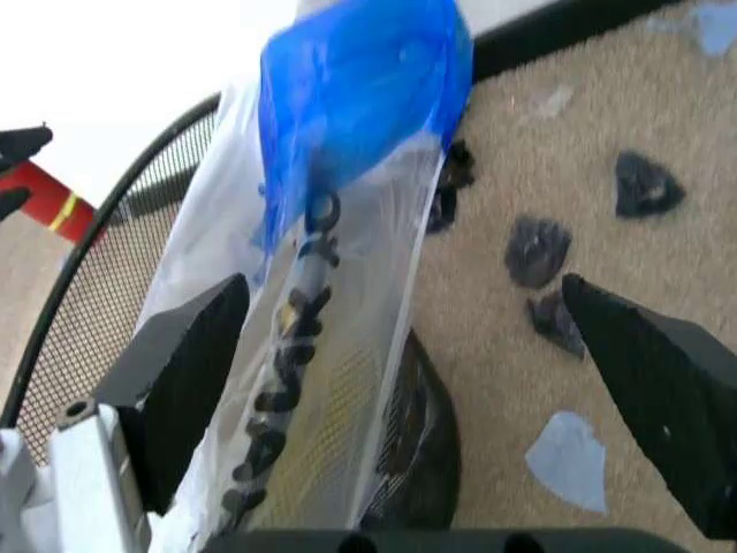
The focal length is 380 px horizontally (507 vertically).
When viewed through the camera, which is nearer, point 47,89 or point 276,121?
point 276,121

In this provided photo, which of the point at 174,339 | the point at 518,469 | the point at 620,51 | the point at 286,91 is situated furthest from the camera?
the point at 620,51

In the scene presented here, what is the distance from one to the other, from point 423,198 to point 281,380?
0.11 metres

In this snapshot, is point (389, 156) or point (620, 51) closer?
point (389, 156)

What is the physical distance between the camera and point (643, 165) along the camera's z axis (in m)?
0.35

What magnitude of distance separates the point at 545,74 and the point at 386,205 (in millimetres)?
373

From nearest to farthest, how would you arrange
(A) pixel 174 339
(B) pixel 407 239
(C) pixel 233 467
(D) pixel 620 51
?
(A) pixel 174 339, (C) pixel 233 467, (B) pixel 407 239, (D) pixel 620 51

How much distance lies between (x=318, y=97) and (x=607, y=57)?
412 millimetres

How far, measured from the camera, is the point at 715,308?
0.29 metres

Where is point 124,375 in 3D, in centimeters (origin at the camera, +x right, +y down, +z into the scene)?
(-4.9, 1.5, 7.6)

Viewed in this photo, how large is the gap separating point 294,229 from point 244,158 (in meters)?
0.04

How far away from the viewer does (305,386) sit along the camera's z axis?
13.6cm

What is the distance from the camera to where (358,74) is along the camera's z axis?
154mm

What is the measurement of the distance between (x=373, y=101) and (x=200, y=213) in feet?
0.27

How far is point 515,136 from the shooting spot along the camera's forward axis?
0.44 meters

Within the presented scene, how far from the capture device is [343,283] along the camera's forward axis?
15.4 cm

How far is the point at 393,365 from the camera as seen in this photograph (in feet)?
0.65

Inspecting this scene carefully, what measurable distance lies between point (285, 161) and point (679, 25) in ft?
1.50

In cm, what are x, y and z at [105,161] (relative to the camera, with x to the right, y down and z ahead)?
(-51.2, -17.4, 72.9)

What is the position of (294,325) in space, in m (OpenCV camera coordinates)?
(-0.025, 0.012, 0.132)

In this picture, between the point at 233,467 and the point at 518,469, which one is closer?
the point at 233,467

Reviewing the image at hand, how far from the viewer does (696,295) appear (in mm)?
298

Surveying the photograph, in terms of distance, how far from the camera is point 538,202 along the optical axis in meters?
0.40
